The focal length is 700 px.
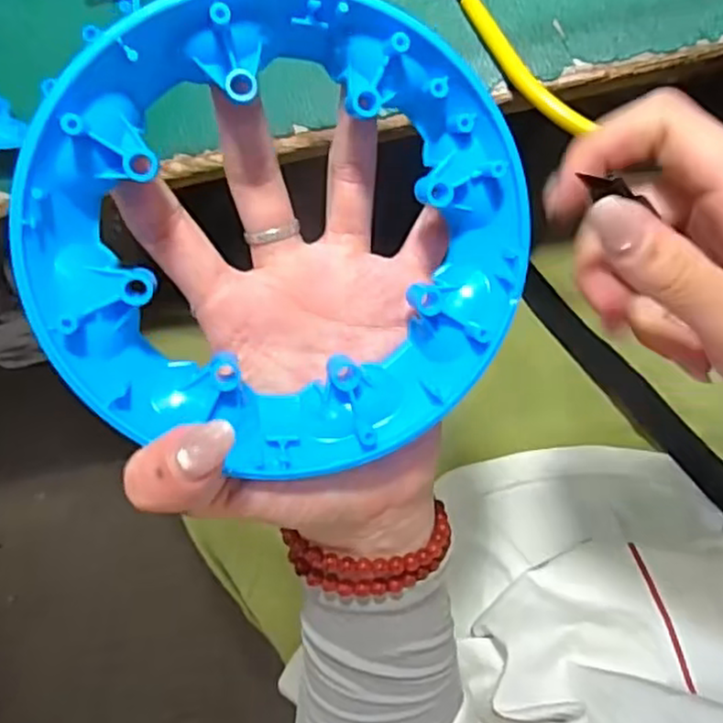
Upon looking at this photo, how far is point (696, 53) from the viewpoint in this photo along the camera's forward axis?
1.028ft

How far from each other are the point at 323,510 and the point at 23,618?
1.265 meters

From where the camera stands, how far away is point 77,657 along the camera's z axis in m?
1.343

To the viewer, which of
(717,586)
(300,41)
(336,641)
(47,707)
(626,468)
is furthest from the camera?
(47,707)

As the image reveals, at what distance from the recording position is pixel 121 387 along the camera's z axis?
7.80 inches

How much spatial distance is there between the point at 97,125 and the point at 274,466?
0.340ft

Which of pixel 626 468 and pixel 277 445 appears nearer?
pixel 277 445

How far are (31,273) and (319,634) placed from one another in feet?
0.603

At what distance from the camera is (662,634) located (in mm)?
375

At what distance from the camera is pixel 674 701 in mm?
318

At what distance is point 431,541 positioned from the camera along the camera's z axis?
270 mm

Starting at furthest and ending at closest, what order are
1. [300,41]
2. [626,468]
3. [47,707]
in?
[47,707] > [626,468] > [300,41]

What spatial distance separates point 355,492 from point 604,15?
259 mm

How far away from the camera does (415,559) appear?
0.852ft

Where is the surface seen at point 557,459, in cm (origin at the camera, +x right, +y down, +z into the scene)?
(13.0, 6.3, 46.2)

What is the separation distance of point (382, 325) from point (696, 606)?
264 millimetres

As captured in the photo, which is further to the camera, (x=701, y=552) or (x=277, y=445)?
(x=701, y=552)

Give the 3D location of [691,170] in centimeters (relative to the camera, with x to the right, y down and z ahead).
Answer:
(9.3, -5.3, 18.4)

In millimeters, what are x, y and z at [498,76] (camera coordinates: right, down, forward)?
(68, -142, 329)

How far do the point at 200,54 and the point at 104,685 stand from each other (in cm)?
140.9

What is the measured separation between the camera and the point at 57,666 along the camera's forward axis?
1.334 metres

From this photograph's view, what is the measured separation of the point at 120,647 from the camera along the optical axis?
1.376 m

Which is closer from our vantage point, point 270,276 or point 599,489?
point 270,276
